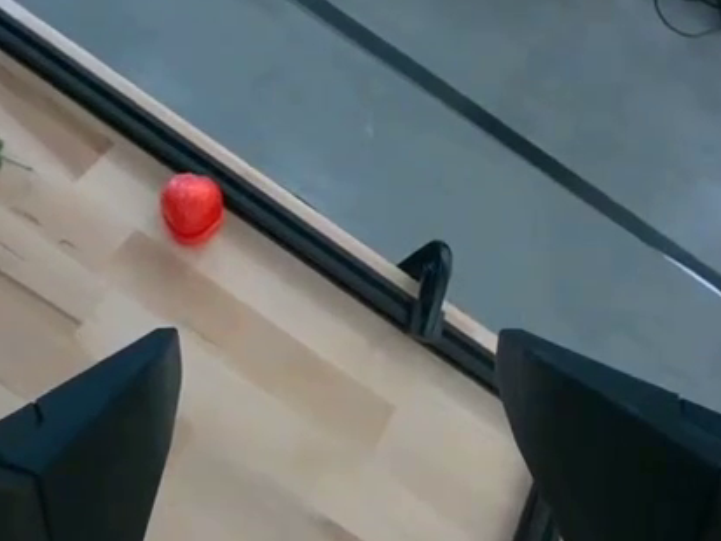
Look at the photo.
<question>In this picture, how far from the camera is the round red fruit @ column 189, row 206? Answer in a sentence.</question>
<answer>That's 14.5 inches.</answer>
<question>Could you estimate how far the point at column 53, row 98 is from the camera? Answer in a sentence.</question>
<answer>The point at column 53, row 98 sits about 15.5 inches away.</answer>
<question>Camera-to-point at column 93, row 266 range? Tell me briefly.</question>
<answer>Approximately 14.4 inches.</answer>
<question>What distance separates the point at column 493, row 234 from the camera? Tell me briefly.</question>
<answer>Maybe 63.3 inches.</answer>
<question>camera distance: the point at column 114, row 152 less than the point at column 461, row 42? Answer yes or no.</question>
<answer>yes</answer>
<question>If I'm looking through this camera, how far away is the point at column 149, row 487? Tell me briefly.</question>
<answer>Estimated at 3.4 inches.</answer>
